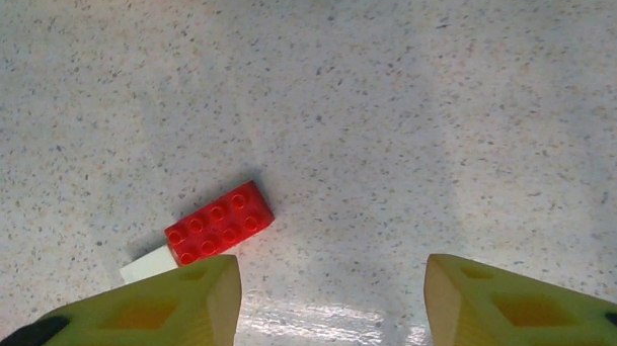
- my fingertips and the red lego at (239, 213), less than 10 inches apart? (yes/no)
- yes
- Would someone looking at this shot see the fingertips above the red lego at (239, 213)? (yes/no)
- no
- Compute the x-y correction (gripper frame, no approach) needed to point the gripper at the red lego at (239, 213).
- 2.2 inches to the left and 3.5 inches down
